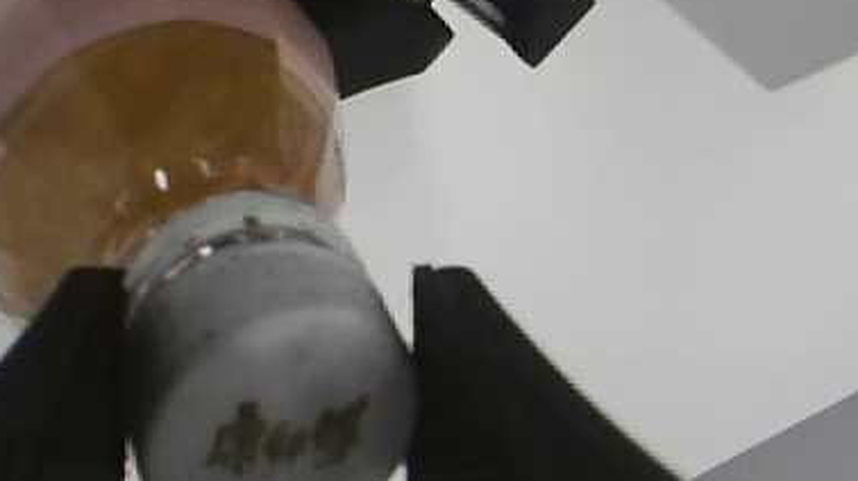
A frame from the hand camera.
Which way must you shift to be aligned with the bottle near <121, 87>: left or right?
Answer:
Left
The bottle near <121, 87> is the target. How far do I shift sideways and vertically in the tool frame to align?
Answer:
0.7 in left, then 0.8 in up
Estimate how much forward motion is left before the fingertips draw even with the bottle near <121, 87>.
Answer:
Roughly 1.0 in
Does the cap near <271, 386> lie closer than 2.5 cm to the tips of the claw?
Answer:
Yep
